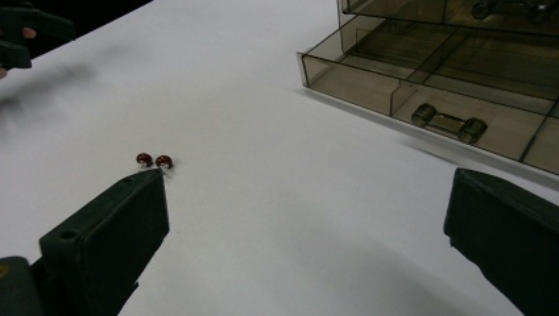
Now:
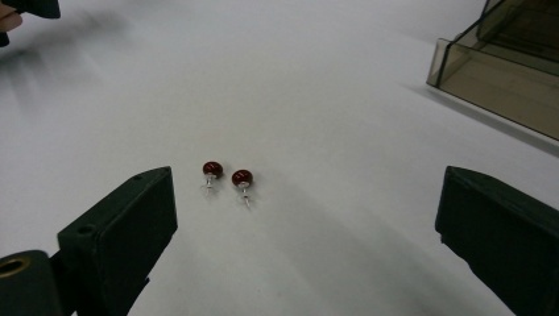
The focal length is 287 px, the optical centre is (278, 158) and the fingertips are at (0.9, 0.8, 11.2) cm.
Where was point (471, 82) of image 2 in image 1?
[331, 81]
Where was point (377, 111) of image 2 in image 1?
[268, 108]
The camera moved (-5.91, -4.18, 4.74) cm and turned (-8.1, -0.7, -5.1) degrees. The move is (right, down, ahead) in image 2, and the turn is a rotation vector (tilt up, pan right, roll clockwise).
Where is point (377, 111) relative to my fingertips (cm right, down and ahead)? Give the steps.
Same point in image 1: (268, 108)
Lens distortion: small
Without the rotation = (268, 108) rotated by (8.1, 0.7, 5.1) degrees = (278, 64)
Shift in x = 278 − 377 = -99 px
Pixels from centre = 278 − 278 = 0 px
Depth = (focal length × move right − pixels from centre × move ahead) ÷ shift = (287 × (-5.91) − 0 × 4.74) ÷ (-99) = (-1696.17 − 0) ÷ (-99) = -1696.17 ÷ (-99) = 17.1 cm
Right of the camera = (x − centre x) × depth ÷ focal length = (377 − 278) × 17.1 ÷ 287 = 5.9 cm
Down from the camera = (y − centre y) × depth ÷ focal length = (111 − 158) × 17.1 ÷ 287 = -2.8 cm
Offset = (right, down, depth) − fingertips = (5.9, -2.8, 17.1) − (0.9, 0.8, 11.2) = (5.0, -3.6, 5.9) cm
If I closed now, would that point be between the fingertips? no
